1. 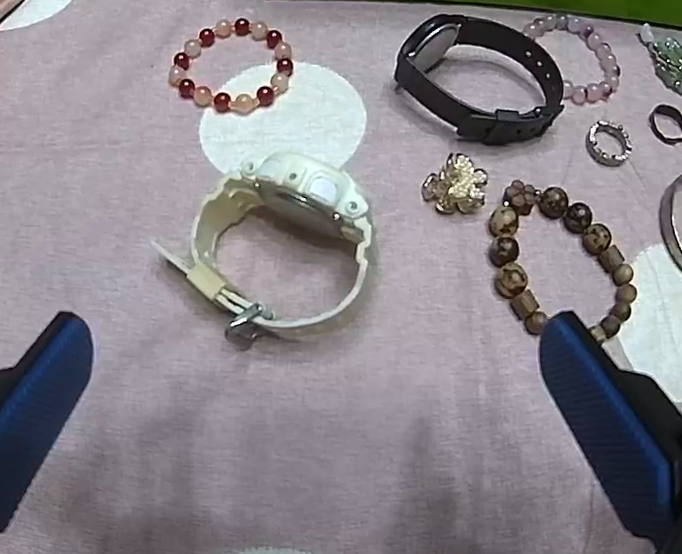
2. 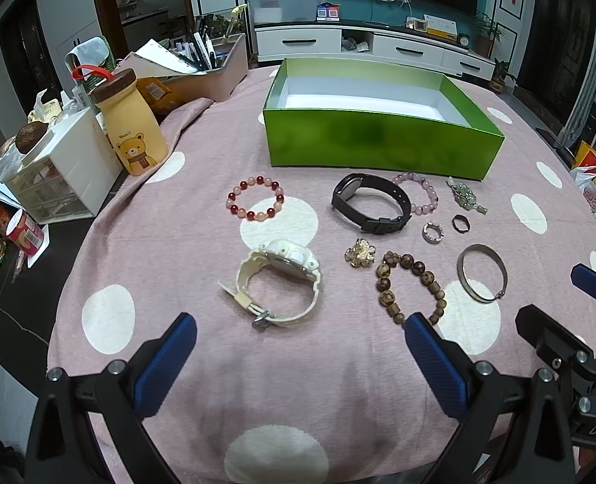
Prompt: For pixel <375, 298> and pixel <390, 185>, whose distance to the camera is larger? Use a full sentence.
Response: Depth comparison of pixel <375, 298> and pixel <390, 185>: the farther is pixel <390, 185>.

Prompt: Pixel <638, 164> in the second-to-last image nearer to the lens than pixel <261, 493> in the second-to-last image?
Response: No

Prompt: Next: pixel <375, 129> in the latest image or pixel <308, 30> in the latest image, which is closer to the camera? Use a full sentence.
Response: Between pixel <308, 30> in the latest image and pixel <375, 129> in the latest image, the nearer to the camera turns out to be pixel <375, 129> in the latest image.

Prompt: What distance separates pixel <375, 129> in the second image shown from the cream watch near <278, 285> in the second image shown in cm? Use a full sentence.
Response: The segment joining pixel <375, 129> in the second image shown and the cream watch near <278, 285> in the second image shown has a length of 17.6 centimetres.

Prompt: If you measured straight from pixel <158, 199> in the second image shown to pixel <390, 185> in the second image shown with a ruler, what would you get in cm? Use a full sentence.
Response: Measured point to point, pixel <158, 199> in the second image shown and pixel <390, 185> in the second image shown are 25.4 centimetres apart.

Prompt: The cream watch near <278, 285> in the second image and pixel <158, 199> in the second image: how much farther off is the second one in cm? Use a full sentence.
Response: The front-to-back separation from the cream watch near <278, 285> in the second image back to pixel <158, 199> in the second image is 6.1 centimetres.

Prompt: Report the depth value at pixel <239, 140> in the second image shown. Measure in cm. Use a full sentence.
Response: The depth of pixel <239, 140> in the second image shown is 31.6 centimetres.

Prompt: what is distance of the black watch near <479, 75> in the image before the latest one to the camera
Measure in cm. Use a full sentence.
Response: The black watch near <479, 75> in the image before the latest one sits 23.7 centimetres from the camera.

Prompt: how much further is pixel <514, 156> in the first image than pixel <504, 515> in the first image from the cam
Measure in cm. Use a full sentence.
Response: Pixel <514, 156> in the first image sits deeper in the scene than pixel <504, 515> in the first image, by 5.3 centimetres.

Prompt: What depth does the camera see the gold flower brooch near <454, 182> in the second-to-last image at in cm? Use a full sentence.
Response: The estimated depth of the gold flower brooch near <454, 182> in the second-to-last image from the camera is 20.2 centimetres.

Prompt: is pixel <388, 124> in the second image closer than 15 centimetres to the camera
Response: No

